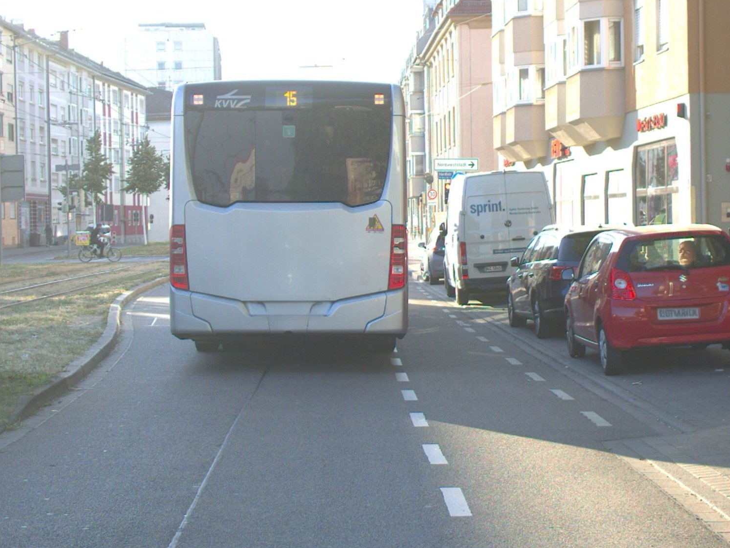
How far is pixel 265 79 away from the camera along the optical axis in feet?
56.9

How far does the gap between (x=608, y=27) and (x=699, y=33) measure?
25.3ft

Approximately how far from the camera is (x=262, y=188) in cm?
1728

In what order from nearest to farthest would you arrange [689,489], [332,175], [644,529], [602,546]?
1. [602,546]
2. [644,529]
3. [689,489]
4. [332,175]

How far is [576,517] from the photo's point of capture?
888 centimetres

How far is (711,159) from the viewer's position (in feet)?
112

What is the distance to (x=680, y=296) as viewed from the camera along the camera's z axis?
16.6 metres

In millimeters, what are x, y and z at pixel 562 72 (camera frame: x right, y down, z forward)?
(5505, -5559, 46749)

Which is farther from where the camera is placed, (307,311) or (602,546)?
(307,311)

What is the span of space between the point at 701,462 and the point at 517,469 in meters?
1.21

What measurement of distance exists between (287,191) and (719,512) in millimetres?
8812

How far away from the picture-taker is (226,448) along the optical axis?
38.4 ft

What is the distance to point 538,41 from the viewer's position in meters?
53.3

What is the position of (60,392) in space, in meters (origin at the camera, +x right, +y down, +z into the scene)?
(-2.61, 1.00, 14.40)

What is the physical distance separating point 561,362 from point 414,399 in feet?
14.1

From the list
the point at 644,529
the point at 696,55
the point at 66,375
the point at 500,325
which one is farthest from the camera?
the point at 696,55

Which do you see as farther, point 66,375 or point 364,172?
point 364,172

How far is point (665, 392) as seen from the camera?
15264mm

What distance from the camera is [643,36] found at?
40.2 m

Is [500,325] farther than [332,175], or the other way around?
[500,325]

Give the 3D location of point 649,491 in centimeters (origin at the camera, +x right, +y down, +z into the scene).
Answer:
(166, 126, 986)

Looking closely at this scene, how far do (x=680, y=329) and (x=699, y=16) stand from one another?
19276 millimetres

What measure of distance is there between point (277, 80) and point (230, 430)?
561cm
